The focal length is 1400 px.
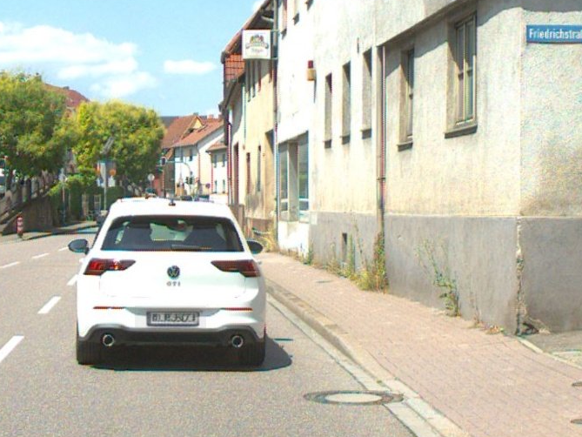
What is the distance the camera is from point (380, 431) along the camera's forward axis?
9.42 meters

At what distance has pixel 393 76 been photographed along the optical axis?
65.0 feet

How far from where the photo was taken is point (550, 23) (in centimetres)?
1345

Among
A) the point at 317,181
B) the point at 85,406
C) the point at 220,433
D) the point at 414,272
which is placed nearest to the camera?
the point at 220,433

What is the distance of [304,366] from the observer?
42.5 ft

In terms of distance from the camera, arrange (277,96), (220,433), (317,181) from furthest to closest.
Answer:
1. (277,96)
2. (317,181)
3. (220,433)

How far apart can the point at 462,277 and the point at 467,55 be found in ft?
7.80

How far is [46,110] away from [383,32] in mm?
48981

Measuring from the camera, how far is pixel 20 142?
213 feet

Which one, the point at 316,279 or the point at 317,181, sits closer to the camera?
the point at 316,279

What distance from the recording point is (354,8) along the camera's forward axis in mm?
23089

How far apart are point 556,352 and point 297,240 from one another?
816 inches

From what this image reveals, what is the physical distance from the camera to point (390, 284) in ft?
65.1

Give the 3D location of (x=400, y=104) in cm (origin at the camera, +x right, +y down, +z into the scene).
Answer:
(149, -148, 1916)

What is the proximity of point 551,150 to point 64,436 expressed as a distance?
6.29m

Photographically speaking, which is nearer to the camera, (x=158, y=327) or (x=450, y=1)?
(x=158, y=327)

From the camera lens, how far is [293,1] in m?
32.5

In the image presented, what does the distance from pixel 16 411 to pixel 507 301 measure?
5.63 meters

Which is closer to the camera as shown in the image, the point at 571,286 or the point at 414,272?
the point at 571,286

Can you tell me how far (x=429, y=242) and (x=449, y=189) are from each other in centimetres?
83

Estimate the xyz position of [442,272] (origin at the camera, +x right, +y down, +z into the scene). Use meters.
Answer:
(1.68, 0.57, 15.86)

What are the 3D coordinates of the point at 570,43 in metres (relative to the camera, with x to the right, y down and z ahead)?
(2.64, -1.58, 13.47)

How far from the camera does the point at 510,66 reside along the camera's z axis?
1387 cm
